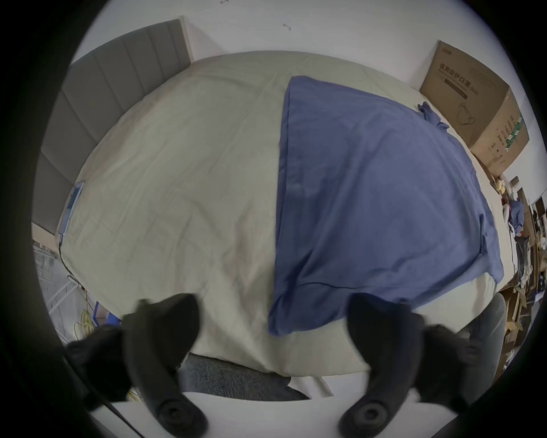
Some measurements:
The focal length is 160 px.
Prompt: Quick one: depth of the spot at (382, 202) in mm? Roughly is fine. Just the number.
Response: 171

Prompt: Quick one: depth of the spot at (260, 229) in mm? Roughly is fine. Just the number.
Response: 156

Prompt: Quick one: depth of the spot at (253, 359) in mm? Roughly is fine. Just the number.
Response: 109

